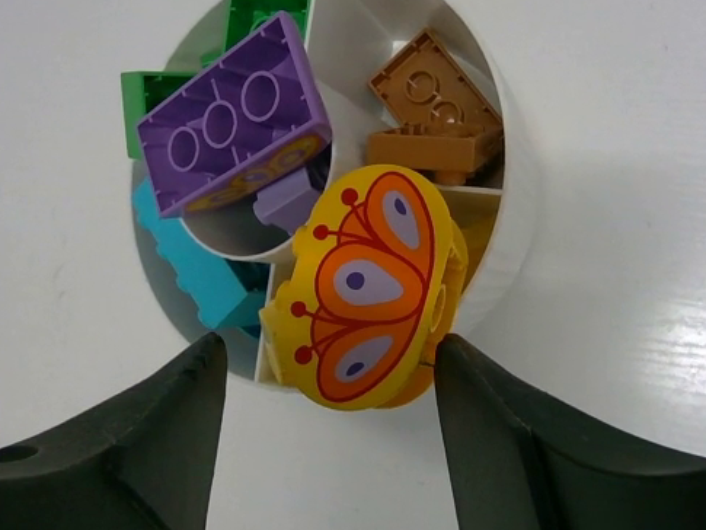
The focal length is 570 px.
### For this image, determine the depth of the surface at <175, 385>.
It's about 4.1 in away.

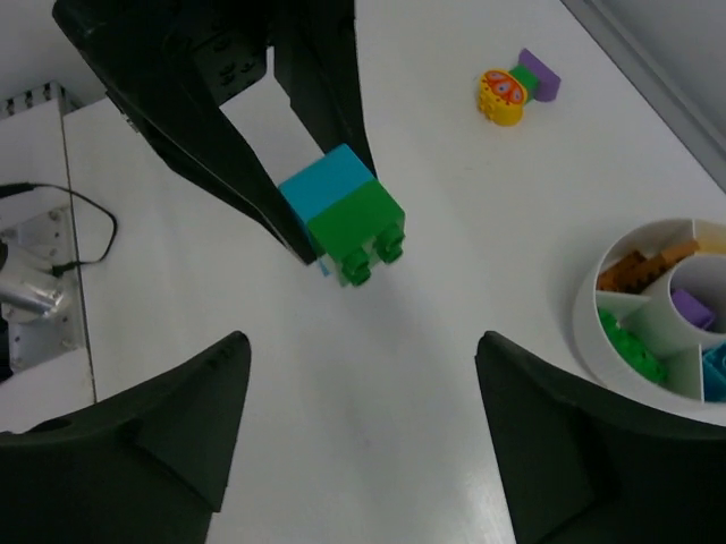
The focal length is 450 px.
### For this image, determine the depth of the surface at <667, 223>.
It's about 13.9 in away.

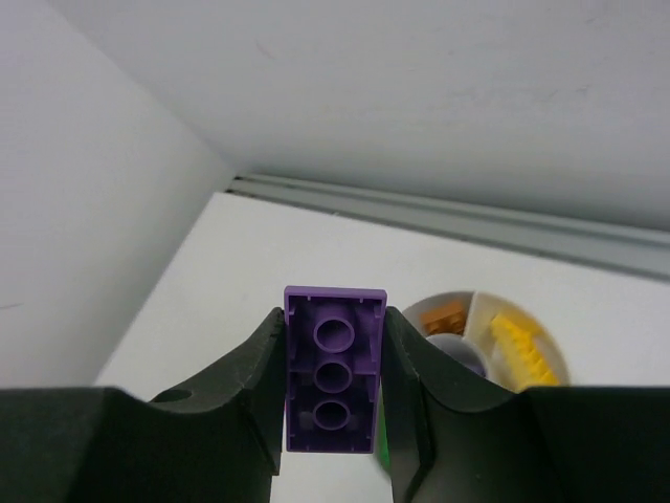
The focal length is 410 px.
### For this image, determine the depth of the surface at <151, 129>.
It's about 29.0 in away.

